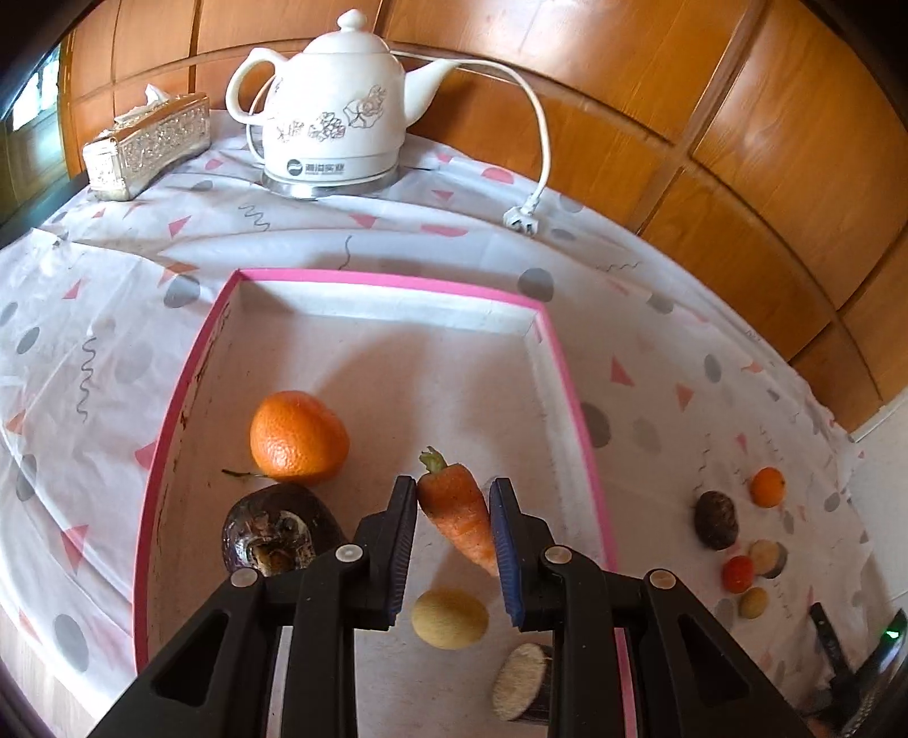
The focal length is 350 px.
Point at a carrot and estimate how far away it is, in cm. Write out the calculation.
Pixel: (449, 495)
Edges: (438, 528), (483, 496)
Size in the image = √((483 - 438)² + (528 - 496)²) = 55 px
True size ≈ 1.8 cm
Distance from the camera = focal length · true size / size in the image = 350 · 1.8 / 55 = 11.5 cm
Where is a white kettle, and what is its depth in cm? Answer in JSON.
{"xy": [341, 103], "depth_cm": 20.1}
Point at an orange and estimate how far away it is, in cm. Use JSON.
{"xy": [298, 441], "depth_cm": 11.2}
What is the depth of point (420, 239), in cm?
22.6
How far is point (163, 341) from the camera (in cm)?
15.4
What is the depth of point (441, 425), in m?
0.170
